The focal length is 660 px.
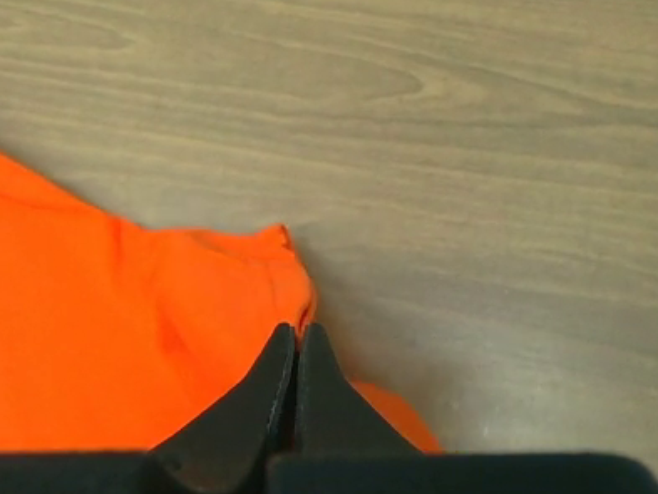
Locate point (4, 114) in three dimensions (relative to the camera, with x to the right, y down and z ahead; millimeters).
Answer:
(-168, -68, 340)

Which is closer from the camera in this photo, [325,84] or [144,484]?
[144,484]

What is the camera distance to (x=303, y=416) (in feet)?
0.30

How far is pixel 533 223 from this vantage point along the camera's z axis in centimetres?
28.6

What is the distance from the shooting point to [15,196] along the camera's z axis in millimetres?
314

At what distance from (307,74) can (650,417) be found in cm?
21.3

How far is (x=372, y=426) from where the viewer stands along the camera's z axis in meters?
0.09

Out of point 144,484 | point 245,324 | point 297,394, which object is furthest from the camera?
point 245,324

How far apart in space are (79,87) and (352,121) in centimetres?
14.3

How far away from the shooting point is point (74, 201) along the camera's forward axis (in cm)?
31.1

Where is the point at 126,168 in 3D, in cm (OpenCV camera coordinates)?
(-9.9, -3.8, 32.2)

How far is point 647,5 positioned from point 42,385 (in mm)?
321

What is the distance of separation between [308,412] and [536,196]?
221 millimetres

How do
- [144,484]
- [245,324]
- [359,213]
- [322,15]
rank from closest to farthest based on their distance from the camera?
[144,484] → [245,324] → [359,213] → [322,15]

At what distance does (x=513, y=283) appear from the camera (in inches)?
11.10

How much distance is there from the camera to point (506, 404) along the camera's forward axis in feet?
0.89

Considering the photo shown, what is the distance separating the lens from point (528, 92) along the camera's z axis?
0.30m

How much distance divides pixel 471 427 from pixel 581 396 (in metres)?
0.05

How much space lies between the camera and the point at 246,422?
9.1 centimetres

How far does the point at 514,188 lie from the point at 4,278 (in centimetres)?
23.7

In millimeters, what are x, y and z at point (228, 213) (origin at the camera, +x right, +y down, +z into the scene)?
(-47, -16, 309)

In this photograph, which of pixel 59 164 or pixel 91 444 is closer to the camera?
pixel 91 444

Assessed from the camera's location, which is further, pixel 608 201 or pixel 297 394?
pixel 608 201
